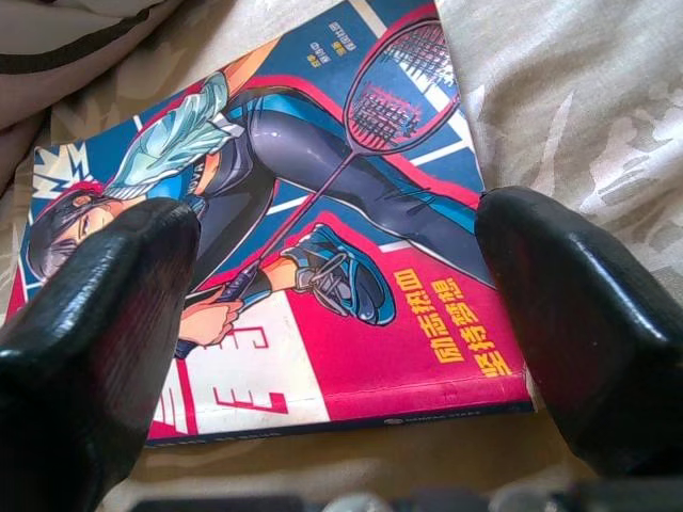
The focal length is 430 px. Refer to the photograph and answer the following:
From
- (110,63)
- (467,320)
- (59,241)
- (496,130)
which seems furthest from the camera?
(110,63)

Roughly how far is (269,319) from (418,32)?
108mm

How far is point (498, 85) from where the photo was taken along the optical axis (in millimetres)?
130

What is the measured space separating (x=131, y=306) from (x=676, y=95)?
0.132 metres

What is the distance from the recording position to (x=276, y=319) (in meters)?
0.124

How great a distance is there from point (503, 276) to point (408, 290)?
25 millimetres

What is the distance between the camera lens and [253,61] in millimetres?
179

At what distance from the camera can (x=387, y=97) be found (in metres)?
0.139

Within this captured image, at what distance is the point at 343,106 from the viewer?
0.477 ft

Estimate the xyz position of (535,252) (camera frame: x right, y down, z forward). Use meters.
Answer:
(0.035, 0.000, 0.076)

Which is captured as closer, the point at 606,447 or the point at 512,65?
the point at 606,447

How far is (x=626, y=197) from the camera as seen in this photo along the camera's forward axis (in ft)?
0.336

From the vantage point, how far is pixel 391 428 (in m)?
0.107

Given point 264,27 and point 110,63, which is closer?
point 264,27

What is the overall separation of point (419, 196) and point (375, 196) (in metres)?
0.013

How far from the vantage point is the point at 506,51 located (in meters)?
0.135

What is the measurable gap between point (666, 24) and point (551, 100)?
34mm

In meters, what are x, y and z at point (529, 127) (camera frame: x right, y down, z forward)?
(0.054, -0.035, 0.121)

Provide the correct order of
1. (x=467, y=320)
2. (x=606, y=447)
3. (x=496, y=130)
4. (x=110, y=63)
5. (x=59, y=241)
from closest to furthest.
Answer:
(x=606, y=447) → (x=467, y=320) → (x=496, y=130) → (x=59, y=241) → (x=110, y=63)

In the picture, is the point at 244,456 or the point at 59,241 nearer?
the point at 244,456

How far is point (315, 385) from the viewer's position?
0.112 meters

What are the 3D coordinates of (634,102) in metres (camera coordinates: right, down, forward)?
(0.077, -0.039, 0.112)
